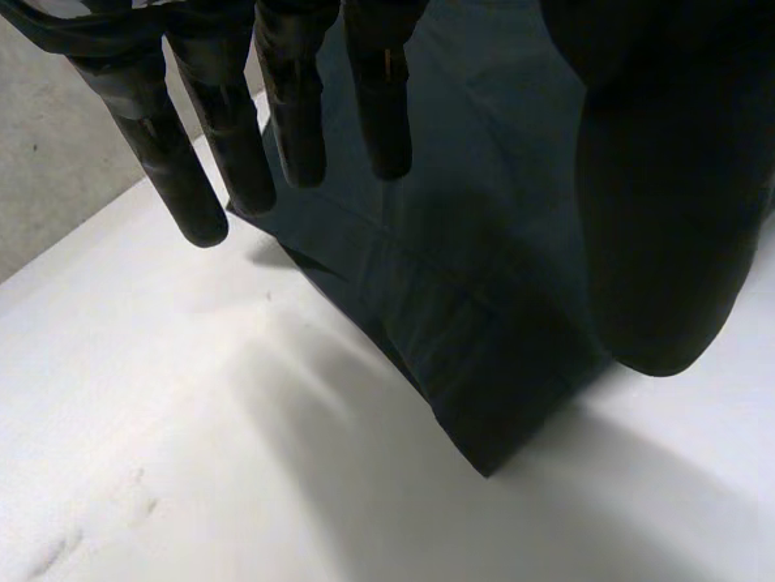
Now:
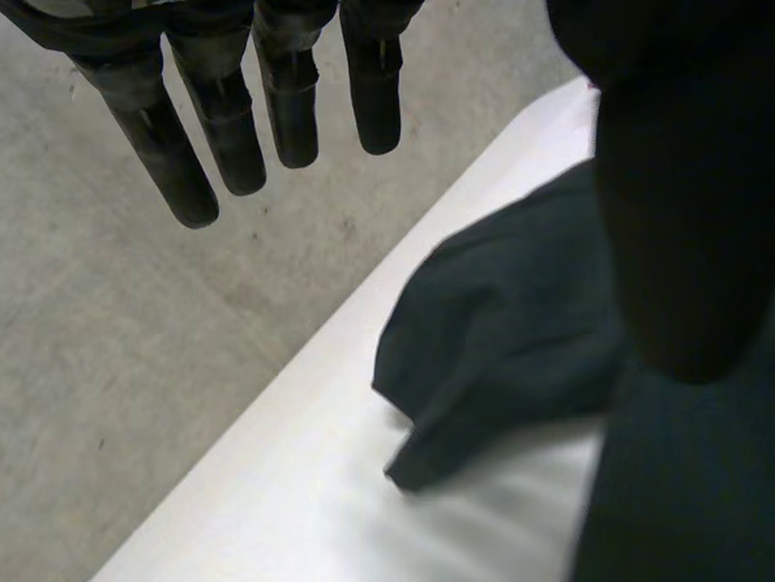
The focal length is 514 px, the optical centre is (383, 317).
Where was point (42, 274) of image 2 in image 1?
out of view
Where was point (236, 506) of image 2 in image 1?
[157, 210]
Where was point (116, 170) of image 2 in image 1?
out of view
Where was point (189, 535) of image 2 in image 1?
[114, 232]
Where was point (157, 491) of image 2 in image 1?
[88, 206]
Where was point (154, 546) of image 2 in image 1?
[82, 242]
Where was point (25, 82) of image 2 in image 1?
out of view
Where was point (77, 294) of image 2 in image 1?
out of view
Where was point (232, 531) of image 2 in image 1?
[150, 225]
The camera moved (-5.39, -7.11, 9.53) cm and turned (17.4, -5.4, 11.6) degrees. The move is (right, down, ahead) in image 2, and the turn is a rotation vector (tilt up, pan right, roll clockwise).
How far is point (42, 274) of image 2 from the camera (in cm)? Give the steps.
Same point in image 1: out of view, so can't triangulate
Depth by eye: about 56.5 cm
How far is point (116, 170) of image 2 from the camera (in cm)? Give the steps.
Same point in image 1: out of view, so can't triangulate
Depth by eye: about 60.4 cm
